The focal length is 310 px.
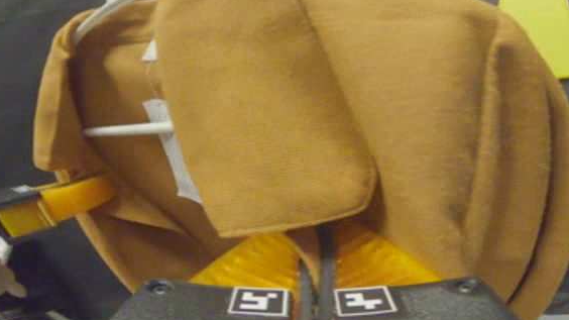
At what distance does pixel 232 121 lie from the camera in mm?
104

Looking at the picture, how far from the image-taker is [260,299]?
7.6cm

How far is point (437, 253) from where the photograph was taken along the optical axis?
0.094 m

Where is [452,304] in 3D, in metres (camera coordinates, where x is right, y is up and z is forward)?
(0.043, -0.047, 0.063)

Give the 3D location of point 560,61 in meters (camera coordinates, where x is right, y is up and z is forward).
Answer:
(0.469, 0.172, 0.320)

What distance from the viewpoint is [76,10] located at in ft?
2.825

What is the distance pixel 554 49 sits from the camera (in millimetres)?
320

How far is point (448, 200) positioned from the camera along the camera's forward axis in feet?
0.298

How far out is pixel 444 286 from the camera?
72 millimetres

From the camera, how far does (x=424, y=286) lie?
7.4 centimetres

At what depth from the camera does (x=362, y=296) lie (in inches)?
2.93

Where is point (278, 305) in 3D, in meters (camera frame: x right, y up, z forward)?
(-0.003, -0.045, 0.073)
